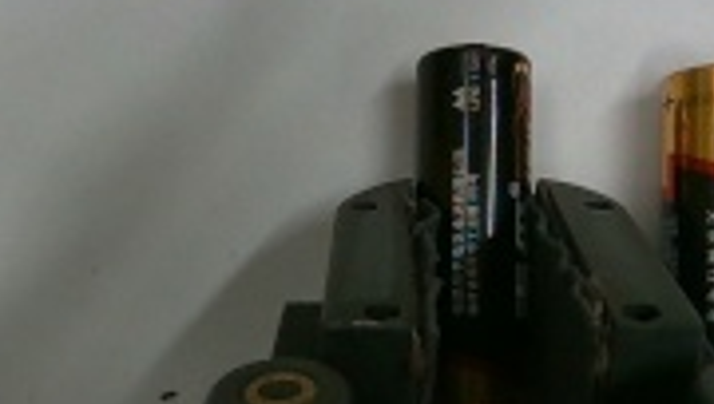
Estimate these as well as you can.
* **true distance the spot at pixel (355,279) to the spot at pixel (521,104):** 1.1 in
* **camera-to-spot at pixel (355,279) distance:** 3.0 in
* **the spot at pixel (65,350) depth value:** 4.4 in
